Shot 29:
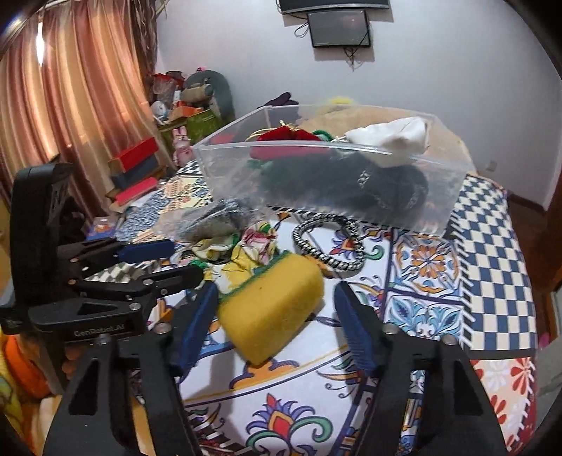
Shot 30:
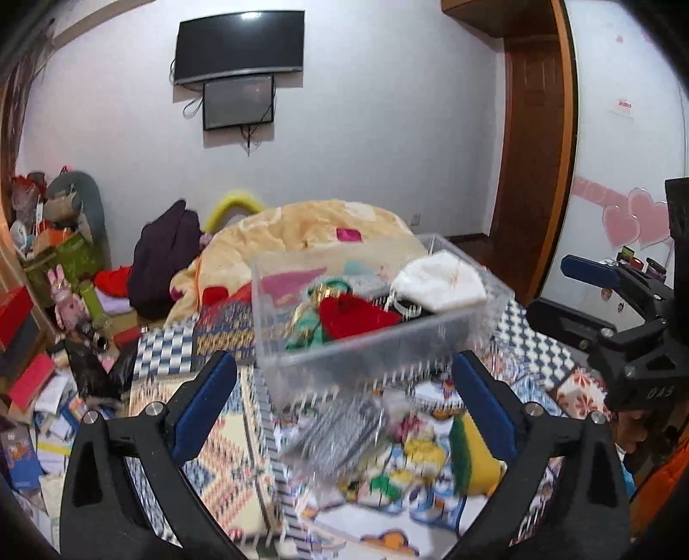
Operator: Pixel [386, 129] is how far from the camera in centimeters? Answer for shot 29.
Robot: 17.5 centimeters
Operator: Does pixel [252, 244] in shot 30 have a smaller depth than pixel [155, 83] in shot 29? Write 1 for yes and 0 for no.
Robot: 1
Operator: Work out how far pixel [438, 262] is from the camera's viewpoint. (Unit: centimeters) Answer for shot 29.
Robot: 13.7 centimeters
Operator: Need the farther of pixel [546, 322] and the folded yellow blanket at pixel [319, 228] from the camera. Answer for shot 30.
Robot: The folded yellow blanket at pixel [319, 228]
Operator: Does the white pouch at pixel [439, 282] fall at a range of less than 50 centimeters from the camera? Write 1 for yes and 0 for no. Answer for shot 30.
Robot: 1
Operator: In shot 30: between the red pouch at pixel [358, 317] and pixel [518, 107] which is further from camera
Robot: Pixel [518, 107]
